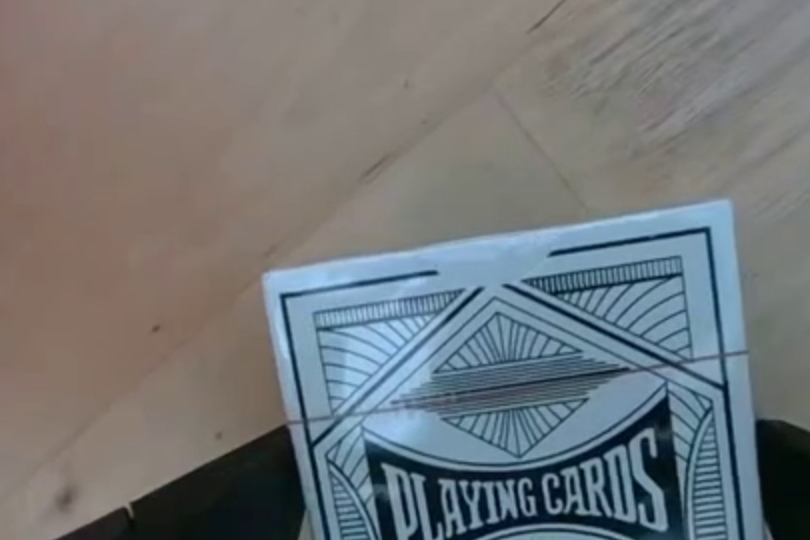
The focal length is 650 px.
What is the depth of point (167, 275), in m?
0.108
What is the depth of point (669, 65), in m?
0.100
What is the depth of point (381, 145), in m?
0.104
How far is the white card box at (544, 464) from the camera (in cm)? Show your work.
True span ~ 6.2 cm
Edges: (302, 490), (752, 442)
Span in pixels = sqrt((752 - 302)**2 + (490 - 442)**2) = 453 px
Distance = focal length * true span / span in pixels = 650 * 6.2 / 453 = 8.9 cm
